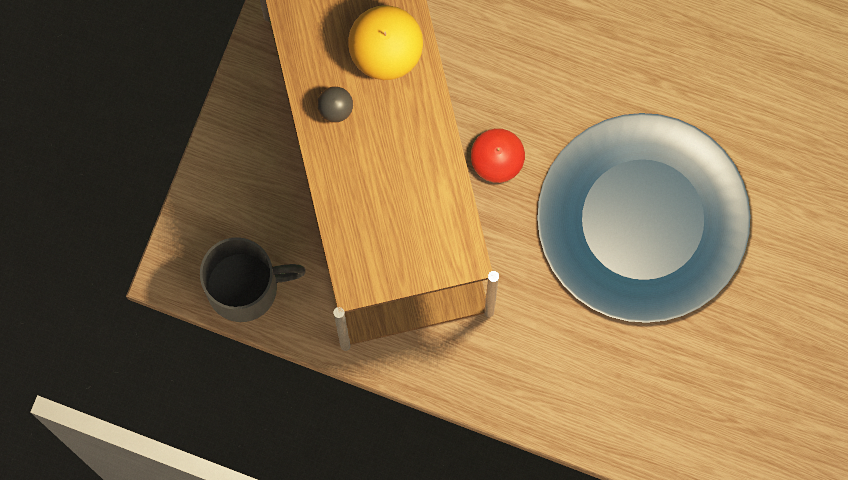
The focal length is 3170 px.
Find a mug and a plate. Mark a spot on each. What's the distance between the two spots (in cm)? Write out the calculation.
Mug: at (242, 279), depth ~ 373.0 cm
Plate: at (644, 217), depth ~ 374.2 cm
Gap in the image plane ~ 48.0 cm
Depth gap = 374.2 - 373.0 = 1.2 cm
Distance = sqrt(gap in the image plane**2 + depth gap**2) = sqrt(48.0**2 + 1.2**2) = 48.0 cm
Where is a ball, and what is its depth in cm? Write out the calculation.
Pixel: (335, 104)
Edge pixels: (335, 86), (335, 122)
Apparent size = 122 - 86 = 36 px
Real size ~ 3.9 cm
Distance = focal length * real size / apparent size = 3170 * 3.9 / 36 = 343.4 cm
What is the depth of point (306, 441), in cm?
454.8
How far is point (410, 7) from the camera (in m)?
3.512
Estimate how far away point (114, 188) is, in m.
4.611
